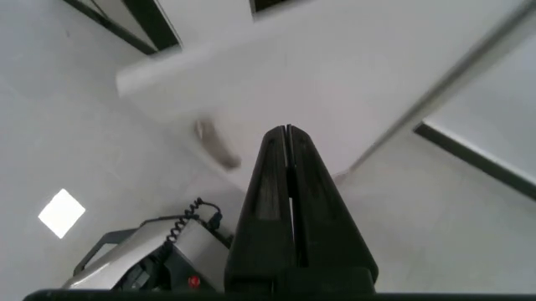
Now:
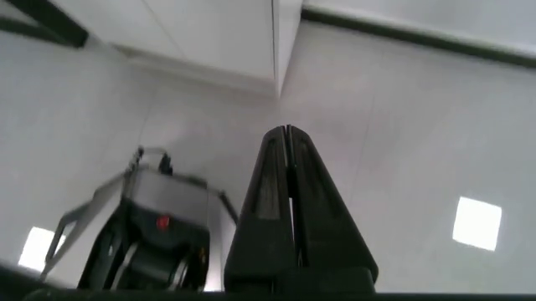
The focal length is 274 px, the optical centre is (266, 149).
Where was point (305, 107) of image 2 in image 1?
[373, 234]
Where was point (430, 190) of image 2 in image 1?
out of view
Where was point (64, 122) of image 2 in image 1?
[148, 157]
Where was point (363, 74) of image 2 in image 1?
[445, 224]
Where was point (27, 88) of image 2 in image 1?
[132, 117]
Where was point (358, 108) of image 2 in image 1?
[430, 257]
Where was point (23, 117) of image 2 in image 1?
[117, 140]
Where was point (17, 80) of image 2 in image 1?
[127, 109]
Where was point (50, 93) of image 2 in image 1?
[148, 128]
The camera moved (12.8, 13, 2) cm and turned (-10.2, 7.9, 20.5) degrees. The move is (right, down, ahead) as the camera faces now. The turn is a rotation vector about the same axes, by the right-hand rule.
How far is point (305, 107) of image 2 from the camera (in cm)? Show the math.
Same point in image 1: (373, 234)
Lens distortion: small
Corrected for the turn = (373, 234) rotated by (10.2, -7.9, -20.5) degrees = (343, 148)
Shift in y = 148 - 107 = 41 px
Pixels from centre = 148 - 149 = -1 px
Depth = (focal length × move down - pixels from centre × move ahead) / shift = (274 × 13 - (-1) × 2) / 41 = (3562 - (-2)) / 41 = 3564 / 41 = 86.9 cm
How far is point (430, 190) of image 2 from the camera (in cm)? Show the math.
Same point in image 1: out of view, so can't triangulate
Depth by eye ≈ 82.0 cm
